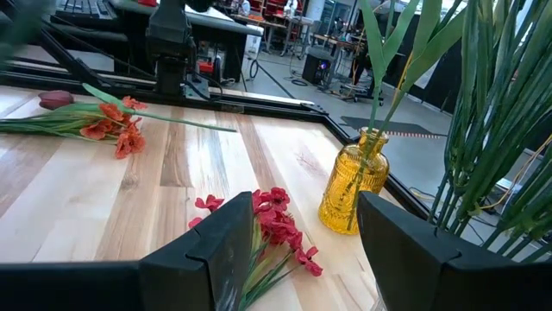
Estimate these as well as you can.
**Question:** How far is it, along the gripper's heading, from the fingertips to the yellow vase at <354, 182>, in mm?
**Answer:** 203 mm in the pointing direction.

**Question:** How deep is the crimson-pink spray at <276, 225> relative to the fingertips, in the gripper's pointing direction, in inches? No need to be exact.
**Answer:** 6 in.

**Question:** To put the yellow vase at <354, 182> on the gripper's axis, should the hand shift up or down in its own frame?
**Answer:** Go down.

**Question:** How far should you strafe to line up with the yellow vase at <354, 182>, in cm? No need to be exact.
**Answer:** Roughly 7 cm to the right.

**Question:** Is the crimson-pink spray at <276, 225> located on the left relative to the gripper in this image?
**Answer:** Yep

